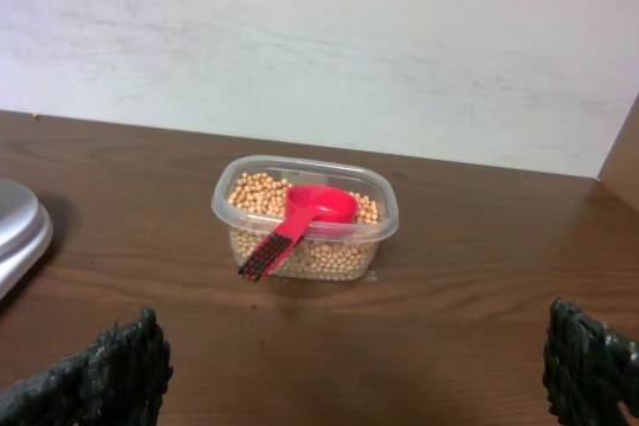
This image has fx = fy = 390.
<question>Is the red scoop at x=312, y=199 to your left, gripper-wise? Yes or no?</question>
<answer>yes</answer>
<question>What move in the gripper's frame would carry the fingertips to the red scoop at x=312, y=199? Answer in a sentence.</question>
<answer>In the end effector's own frame, reaching the red scoop at x=312, y=199 takes a move of 34 mm left, 68 mm down and 260 mm forward.</answer>
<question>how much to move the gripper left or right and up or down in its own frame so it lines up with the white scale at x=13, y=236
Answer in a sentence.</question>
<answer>To center the white scale at x=13, y=236 on the tool axis, the gripper moves 255 mm left and 66 mm down.</answer>
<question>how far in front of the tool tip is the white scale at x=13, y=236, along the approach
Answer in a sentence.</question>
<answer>Depth-wise, along the approach, the white scale at x=13, y=236 lies in front of the fingers by 181 mm.</answer>
